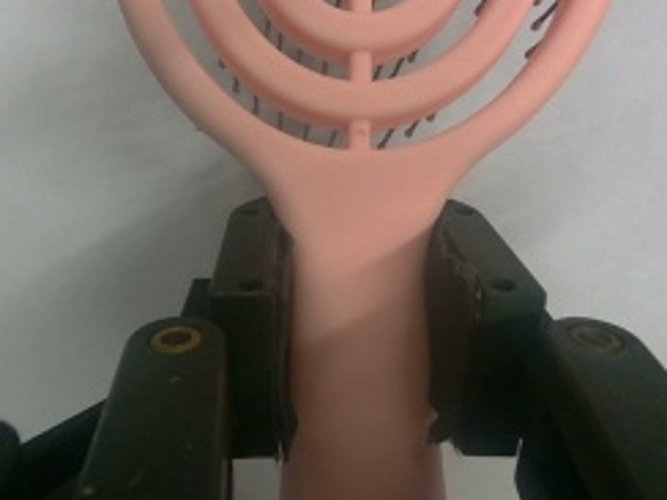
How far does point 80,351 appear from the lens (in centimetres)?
12.8

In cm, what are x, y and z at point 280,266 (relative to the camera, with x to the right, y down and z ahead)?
(-0.7, 0.2, 7.7)

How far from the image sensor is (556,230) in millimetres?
138

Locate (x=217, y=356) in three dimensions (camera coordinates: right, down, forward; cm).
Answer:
(-1.3, 1.1, 6.4)

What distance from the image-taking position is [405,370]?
0.08m

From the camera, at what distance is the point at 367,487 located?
0.08m

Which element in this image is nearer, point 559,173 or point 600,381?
point 600,381

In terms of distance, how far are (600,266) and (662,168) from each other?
28 mm

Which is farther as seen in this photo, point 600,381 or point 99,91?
point 99,91

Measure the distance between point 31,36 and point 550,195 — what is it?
0.13 m

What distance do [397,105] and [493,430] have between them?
1.64 inches

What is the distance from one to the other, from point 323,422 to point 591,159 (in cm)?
9.7

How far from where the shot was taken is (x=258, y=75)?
0.239 ft

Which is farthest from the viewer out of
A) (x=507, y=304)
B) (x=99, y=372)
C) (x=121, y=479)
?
(x=99, y=372)

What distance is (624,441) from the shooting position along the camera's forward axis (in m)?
0.06

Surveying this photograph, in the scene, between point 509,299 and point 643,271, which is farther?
point 643,271

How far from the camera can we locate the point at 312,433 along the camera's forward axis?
0.257 ft

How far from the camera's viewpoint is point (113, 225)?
0.13m

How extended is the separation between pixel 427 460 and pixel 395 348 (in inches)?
0.58

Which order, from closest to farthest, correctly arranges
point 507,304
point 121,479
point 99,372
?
point 121,479 → point 507,304 → point 99,372

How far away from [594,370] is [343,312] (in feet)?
0.10

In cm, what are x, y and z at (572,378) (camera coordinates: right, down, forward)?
(2.5, 1.3, 6.4)

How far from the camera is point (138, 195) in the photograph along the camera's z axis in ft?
0.43
